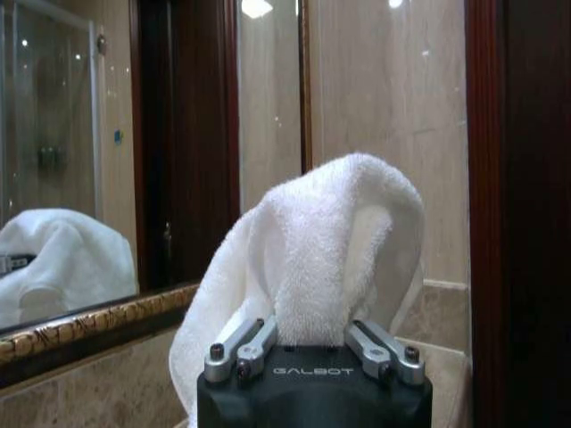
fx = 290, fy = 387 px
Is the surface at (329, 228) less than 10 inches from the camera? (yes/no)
yes

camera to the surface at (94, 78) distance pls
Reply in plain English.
The z-distance from the camera to the surface at (94, 78) is 69.5 inches.

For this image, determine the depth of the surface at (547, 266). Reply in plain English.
In camera coordinates, the surface at (547, 266) has a depth of 26.8 inches.

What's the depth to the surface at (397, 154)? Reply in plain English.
The surface at (397, 154) lies at roughly 30.9 inches from the camera.

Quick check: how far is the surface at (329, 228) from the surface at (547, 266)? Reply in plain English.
The direct distance between the surface at (329, 228) and the surface at (547, 266) works out to 30.5 inches.

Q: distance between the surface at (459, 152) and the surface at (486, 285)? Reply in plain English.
In the real scene, the surface at (459, 152) and the surface at (486, 285) are separated by 9.5 inches, point to point.

